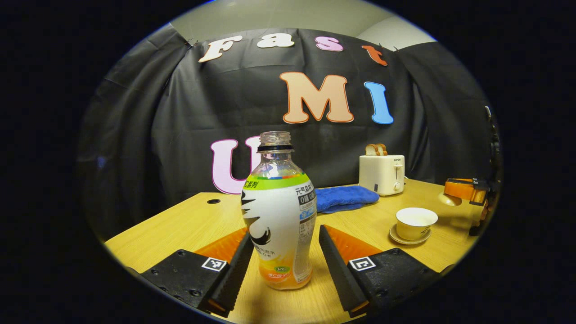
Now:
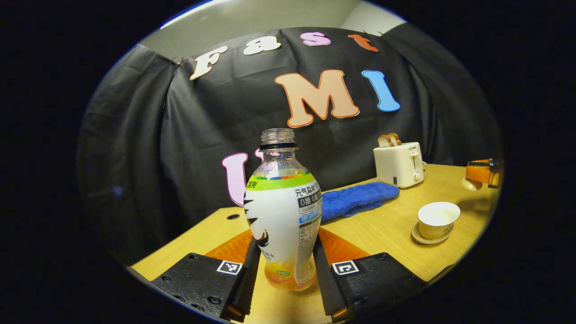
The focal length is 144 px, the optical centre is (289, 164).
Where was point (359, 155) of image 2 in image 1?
[344, 160]
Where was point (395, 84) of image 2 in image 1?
[394, 99]
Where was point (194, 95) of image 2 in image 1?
[198, 77]
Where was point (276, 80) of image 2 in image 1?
[281, 76]
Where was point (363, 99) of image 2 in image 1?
[360, 108]
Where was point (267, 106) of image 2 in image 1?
[266, 99]
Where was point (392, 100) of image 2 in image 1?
[387, 114]
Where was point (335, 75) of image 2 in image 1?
[338, 81]
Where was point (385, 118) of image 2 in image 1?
[377, 129]
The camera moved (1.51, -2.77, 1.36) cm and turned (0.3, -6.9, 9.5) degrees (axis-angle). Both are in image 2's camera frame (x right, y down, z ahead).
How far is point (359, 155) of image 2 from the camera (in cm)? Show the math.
Same point in image 1: (344, 160)
Lens distortion: too large to triangulate
Depth by eye ≈ 68.3 cm
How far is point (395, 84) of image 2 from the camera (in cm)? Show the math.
Same point in image 1: (394, 99)
Lens distortion: too large to triangulate
Depth by eye ≈ 57.7 cm
